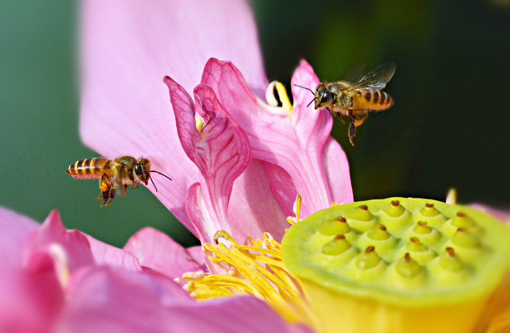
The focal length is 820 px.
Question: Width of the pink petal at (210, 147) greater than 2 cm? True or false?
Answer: False

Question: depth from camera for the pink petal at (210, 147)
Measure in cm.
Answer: Around 11 cm

